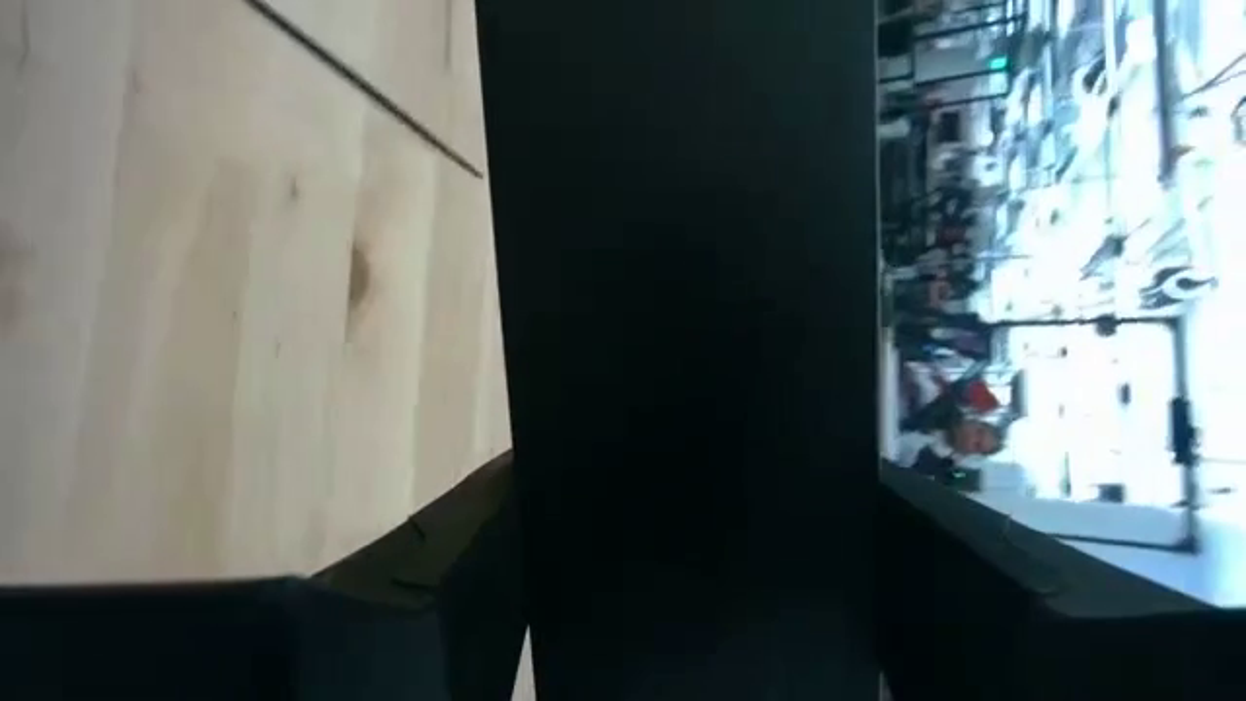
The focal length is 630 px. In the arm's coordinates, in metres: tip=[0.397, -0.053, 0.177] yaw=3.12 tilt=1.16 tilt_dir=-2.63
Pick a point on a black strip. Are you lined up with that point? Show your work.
Black strip: at (304, 39)
Where the gripper would land if lowered vertically: (132, 446)
Offset right in the image ≈ 0.045 m
Offset up in the image ≈ 0.160 m
Image right, in the arm's axes = (cos(yaw), sin(yaw)) = (cos(3.12), sin(3.12)) = (-1.000, 0.022)
Image up, in the arm's axes = (-sin(yaw), cos(yaw)) = (-0.022, -1.000)
Move = offset right * image right + offset up * image up = 0.045 * (-1.000, 0.022) + 0.160 * (-0.022, -1.000) = (-0.049, -0.159) m
New position = tip + move = (0.397, -0.053) + (-0.049, -0.159) = (0.348, -0.212) m
Length of the move = sqrt((-0.049)^2 + (-0.159)^2) = 0.166 m
Lined up (within 0.02 m)? 0.166 >= 0.02, so no
